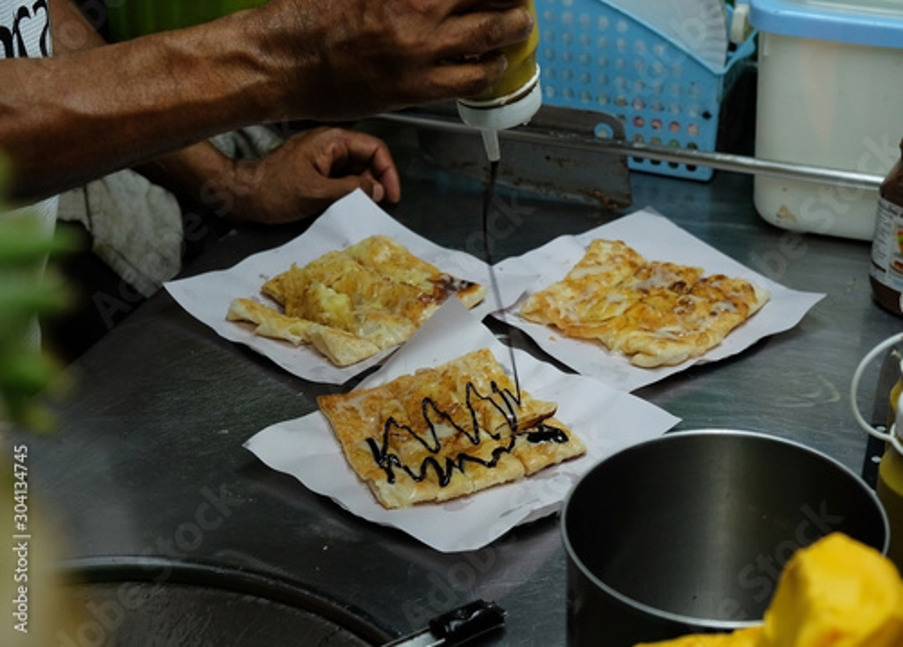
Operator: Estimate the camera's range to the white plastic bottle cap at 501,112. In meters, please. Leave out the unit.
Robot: 1.17
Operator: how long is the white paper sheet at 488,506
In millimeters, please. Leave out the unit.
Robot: 305
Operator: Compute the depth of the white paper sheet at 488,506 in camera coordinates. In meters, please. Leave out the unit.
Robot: 1.24
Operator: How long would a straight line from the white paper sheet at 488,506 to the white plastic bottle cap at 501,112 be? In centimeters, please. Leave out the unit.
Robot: 28
